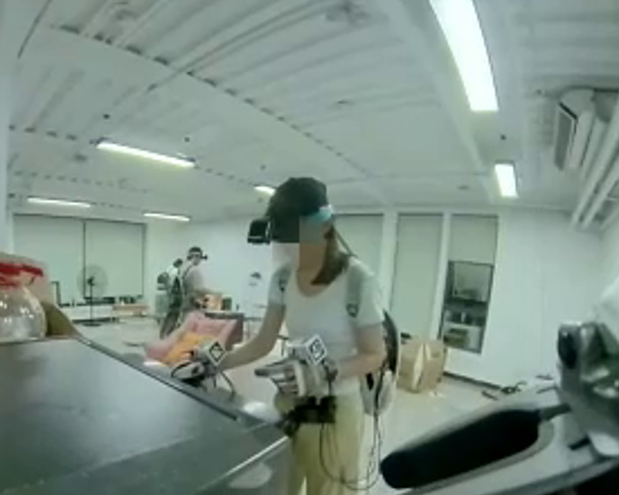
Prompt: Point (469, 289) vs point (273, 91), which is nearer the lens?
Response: Point (273, 91) is nearer the lens.

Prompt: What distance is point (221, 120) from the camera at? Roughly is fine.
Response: Approximately 3.4m.

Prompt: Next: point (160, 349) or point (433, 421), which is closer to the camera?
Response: The closer one is point (160, 349).

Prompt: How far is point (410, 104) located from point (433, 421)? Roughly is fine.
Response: Somewhere around 2.9m.

